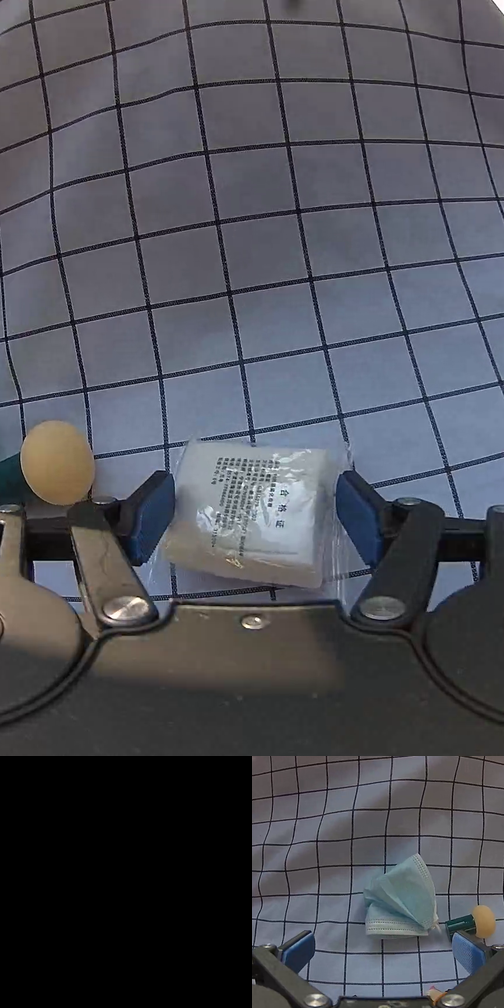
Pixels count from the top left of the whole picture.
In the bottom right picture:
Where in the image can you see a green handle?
(471, 924)

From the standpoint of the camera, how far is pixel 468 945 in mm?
110

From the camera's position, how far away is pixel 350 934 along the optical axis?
0.250 metres

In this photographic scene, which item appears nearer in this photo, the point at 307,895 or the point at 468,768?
the point at 468,768

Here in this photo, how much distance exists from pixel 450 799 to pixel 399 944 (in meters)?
0.168

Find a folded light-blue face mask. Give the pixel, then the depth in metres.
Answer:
(402,903), 0.256 metres

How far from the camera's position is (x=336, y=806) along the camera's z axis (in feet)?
0.811

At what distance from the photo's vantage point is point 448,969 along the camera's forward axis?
0.232 metres

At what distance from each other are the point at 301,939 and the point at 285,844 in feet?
0.562

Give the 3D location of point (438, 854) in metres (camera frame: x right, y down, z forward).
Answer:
(0.067, -0.030, 0.252)

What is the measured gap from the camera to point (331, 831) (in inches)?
9.66

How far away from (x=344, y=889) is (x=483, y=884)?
0.163 m

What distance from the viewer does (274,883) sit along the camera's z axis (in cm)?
25.6

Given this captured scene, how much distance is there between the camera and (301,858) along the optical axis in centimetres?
25.1

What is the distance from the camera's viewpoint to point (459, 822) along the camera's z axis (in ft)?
0.804

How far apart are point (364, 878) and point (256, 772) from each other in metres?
0.190

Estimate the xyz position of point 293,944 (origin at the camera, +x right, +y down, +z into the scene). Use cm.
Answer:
(-4.2, 3.1, 10.9)

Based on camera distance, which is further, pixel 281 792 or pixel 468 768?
pixel 281 792
